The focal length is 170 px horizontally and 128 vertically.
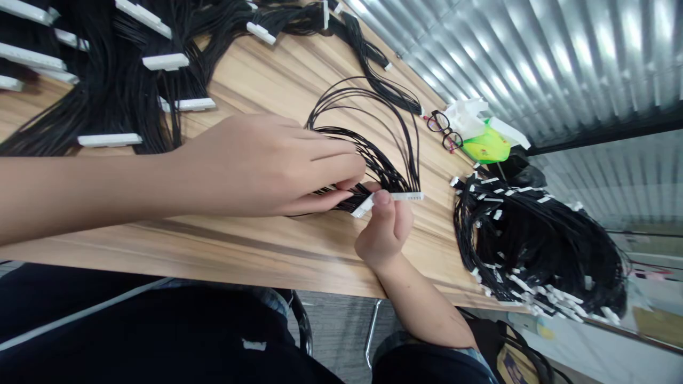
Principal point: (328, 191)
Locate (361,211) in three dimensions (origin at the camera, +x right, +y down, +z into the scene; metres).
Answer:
(0.027, 0.022, 0.137)

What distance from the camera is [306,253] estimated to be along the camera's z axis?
0.195 metres

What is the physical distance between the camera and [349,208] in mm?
143

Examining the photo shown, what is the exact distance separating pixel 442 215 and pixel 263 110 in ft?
1.306

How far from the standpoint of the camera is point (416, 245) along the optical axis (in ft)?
0.954

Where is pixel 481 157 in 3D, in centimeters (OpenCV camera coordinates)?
(40.0, -11.7, 43.8)

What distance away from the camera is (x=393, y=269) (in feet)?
0.570

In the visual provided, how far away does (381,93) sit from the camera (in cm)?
30.9

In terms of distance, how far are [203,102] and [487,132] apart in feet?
1.754

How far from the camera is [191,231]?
151mm

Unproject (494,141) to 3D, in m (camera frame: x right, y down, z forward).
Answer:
(0.394, -0.157, 0.398)

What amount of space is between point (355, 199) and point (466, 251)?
1.221ft

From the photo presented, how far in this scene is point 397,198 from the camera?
0.137m

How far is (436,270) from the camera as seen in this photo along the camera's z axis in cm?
31.0

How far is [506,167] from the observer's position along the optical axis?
482mm

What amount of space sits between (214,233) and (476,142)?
0.564 meters
